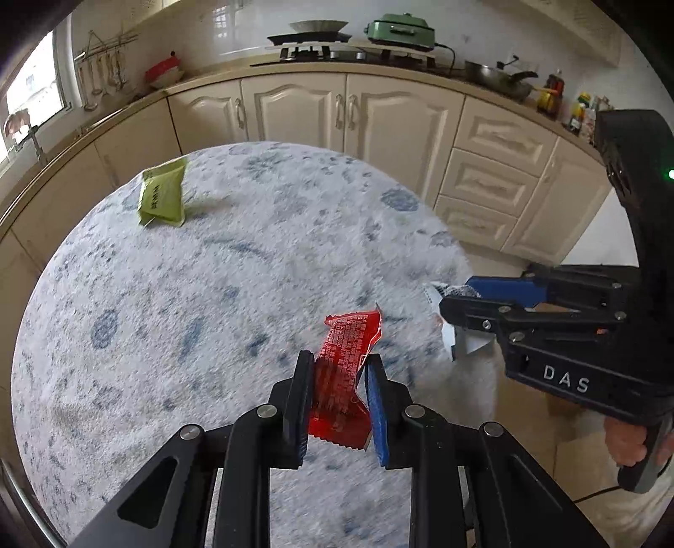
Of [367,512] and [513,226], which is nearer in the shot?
[367,512]

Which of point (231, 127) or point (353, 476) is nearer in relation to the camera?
point (353, 476)

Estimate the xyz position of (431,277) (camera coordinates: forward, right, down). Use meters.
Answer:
(0.227, 0.086, -0.016)

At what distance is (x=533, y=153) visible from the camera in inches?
27.07

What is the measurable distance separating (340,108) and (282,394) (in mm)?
1011

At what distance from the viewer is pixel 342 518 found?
4.77 inches

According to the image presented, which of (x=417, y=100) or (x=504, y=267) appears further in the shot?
(x=504, y=267)

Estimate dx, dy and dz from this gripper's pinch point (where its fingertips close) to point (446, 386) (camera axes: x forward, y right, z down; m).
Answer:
(0.038, 0.079, 0.031)

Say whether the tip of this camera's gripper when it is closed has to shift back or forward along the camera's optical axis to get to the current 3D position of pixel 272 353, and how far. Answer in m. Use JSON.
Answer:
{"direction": "forward", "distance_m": 0.055}

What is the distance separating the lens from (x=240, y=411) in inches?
6.25

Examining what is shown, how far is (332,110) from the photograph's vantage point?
0.799m

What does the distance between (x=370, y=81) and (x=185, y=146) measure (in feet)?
2.936

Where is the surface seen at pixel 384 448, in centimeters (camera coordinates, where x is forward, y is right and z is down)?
(6.7, 1.4, 4.5)

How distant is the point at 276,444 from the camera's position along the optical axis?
0.227ft

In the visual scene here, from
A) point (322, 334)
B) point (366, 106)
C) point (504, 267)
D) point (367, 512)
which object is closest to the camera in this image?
point (367, 512)

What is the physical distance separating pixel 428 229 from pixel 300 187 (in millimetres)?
165

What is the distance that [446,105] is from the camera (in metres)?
0.676

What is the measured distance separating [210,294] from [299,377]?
16.0 centimetres

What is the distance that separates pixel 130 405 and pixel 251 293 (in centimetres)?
14.9

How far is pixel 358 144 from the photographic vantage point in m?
0.902

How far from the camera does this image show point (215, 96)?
2.545ft

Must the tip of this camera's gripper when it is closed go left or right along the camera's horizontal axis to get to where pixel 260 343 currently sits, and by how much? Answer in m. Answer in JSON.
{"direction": "left", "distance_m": 0.058}

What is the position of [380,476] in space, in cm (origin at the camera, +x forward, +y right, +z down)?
(13.8, 2.7, 11.7)

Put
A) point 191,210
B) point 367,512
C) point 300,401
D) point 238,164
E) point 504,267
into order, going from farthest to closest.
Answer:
point 504,267 > point 238,164 > point 191,210 > point 367,512 > point 300,401

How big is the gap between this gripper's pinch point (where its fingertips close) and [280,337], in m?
0.076

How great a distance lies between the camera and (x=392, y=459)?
6.4 cm

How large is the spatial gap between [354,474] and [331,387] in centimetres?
8.1
